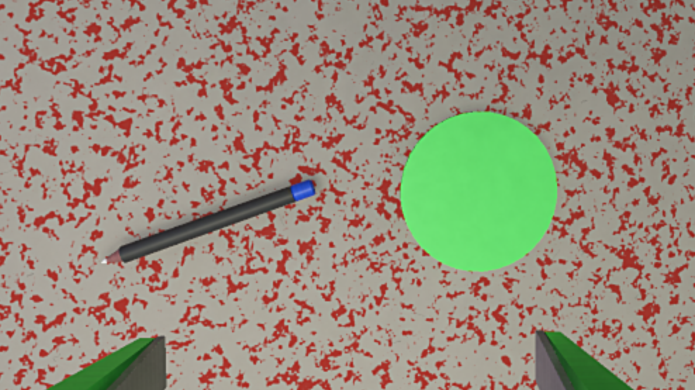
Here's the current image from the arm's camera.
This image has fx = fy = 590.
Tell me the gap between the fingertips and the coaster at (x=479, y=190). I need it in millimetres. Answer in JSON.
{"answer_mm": 243}

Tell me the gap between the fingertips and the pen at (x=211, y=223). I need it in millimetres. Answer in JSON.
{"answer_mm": 236}

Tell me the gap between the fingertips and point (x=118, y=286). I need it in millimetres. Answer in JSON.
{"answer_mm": 274}

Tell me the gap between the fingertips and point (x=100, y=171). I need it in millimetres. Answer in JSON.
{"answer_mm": 276}

